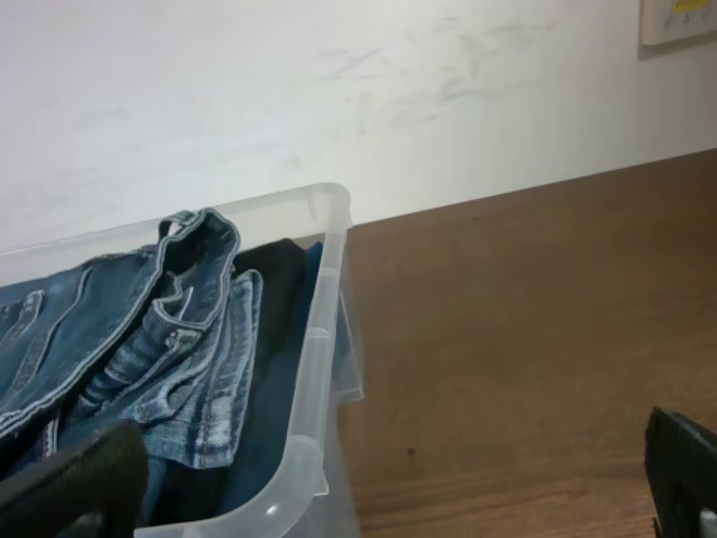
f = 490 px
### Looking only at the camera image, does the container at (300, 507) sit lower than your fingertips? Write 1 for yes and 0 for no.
1

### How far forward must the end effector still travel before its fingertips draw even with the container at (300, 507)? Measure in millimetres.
31

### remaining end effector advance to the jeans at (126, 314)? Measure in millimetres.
138

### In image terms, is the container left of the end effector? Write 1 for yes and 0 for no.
1

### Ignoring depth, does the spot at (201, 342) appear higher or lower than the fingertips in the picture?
higher

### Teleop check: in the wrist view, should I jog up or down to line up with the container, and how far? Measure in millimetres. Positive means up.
-56

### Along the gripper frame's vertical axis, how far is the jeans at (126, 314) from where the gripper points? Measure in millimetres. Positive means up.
-51

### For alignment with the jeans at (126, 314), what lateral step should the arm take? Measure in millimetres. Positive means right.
-126

